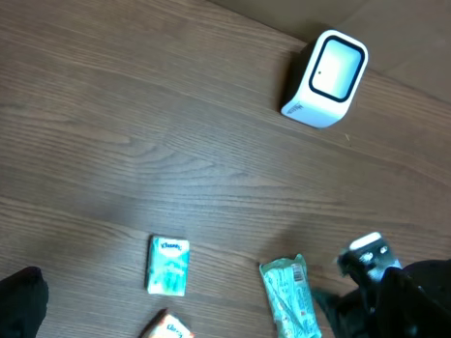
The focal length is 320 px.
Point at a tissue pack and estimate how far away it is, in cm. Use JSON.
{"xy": [168, 265], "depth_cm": 41.7}
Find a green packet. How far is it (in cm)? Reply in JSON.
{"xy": [291, 301], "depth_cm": 45.4}
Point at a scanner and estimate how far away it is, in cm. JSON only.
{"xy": [327, 79], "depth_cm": 46.2}
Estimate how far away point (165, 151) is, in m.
0.461
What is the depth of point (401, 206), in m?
0.562
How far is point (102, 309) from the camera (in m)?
0.418
